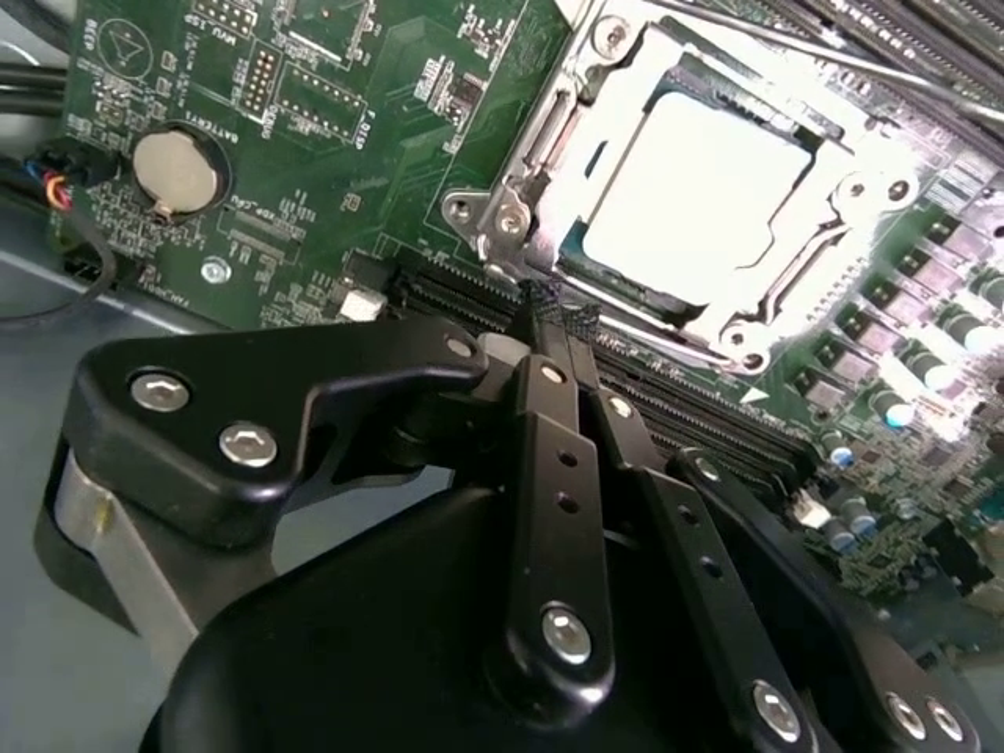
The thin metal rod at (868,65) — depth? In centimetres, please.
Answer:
That's 13.8 cm.
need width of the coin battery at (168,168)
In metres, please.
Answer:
About 0.023 m, judging by the image.
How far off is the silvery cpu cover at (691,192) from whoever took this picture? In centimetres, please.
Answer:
Somewhere near 14.7 cm.
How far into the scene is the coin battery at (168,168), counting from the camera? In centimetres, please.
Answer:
Its depth is about 15.0 cm.
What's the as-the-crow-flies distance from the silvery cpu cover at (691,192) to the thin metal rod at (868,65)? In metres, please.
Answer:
0.046 m or so.
